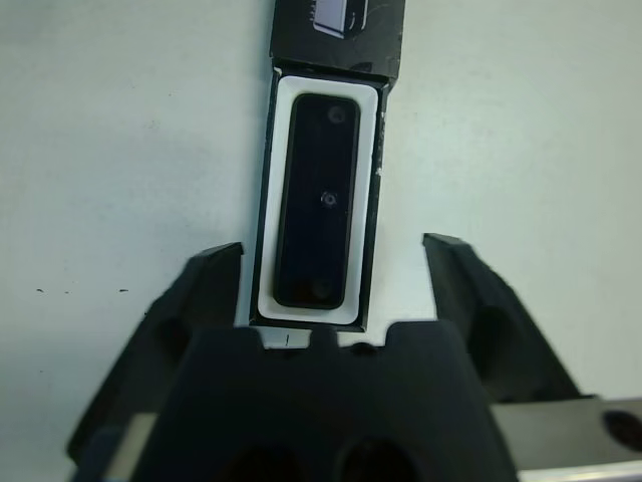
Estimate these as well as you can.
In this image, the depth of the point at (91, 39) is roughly 13.2 centimetres.
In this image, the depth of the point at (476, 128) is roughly 15.2 centimetres.
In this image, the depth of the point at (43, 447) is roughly 12.8 centimetres.
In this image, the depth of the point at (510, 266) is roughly 15.3 centimetres.
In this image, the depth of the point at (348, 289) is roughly 12.3 centimetres.
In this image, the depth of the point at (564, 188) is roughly 15.7 centimetres.
